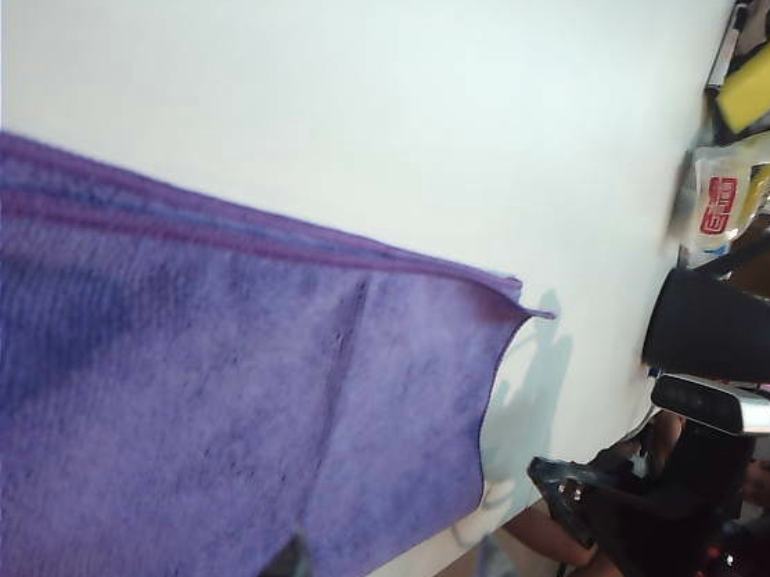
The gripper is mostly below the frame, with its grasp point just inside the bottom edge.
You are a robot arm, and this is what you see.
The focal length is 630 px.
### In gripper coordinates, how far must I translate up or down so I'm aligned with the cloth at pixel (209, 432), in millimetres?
Move 42 mm down.

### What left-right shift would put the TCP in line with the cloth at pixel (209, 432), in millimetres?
Maybe 63 mm to the left.

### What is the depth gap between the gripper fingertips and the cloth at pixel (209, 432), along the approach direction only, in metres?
Roughly 0.08 m.

